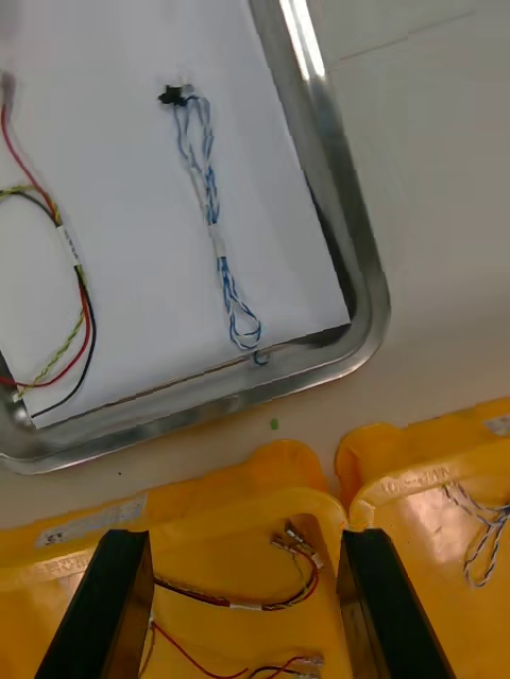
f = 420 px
how far apart point [167, 432] and point [219, 37]
(Unit: mm) Use a full sentence.
As the crow flies, point [167, 432] to point [219, 37] is 217 mm.
Please report the distance between the lens and point [311, 432]. (Unit: mm) Use a full sentence.
The distance between the lens and point [311, 432] is 279 mm.
Say the depth of point [219, 37]. (Unit: mm) Use a full sentence.
The distance between the lens and point [219, 37] is 218 mm.
Please tell me the depth of point [415, 51] as seen from the camera. (Unit: mm) Use a full sentence.
The distance between the camera and point [415, 51] comes out to 222 mm.
How far away does point [141, 16] sit from the point where this was shot, in mm? Use a full sentence.
Along the camera's viewing axis, point [141, 16] is 216 mm out.
Estimate depth: point [114, 104]. (Unit: mm) Use a full sentence.
Relative to the camera, point [114, 104] sits at a depth of 226 mm.
depth from camera for point [243, 402]
(Unit: mm) Use a full sentence.
Measured from the camera, point [243, 402] is 239 mm away.
